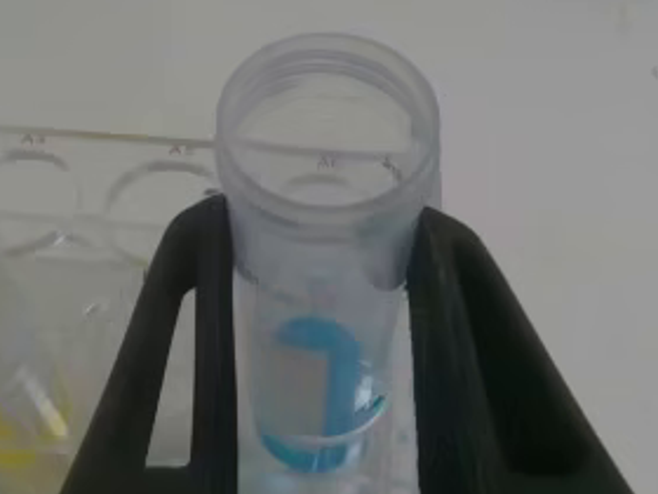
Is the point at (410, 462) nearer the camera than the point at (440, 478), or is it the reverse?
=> The point at (440, 478)
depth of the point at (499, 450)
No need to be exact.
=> 8 cm
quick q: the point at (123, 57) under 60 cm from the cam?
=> Yes
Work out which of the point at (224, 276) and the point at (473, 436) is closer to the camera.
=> The point at (473, 436)
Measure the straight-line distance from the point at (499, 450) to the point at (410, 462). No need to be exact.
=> 14 cm
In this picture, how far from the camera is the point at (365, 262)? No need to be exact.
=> 12 cm
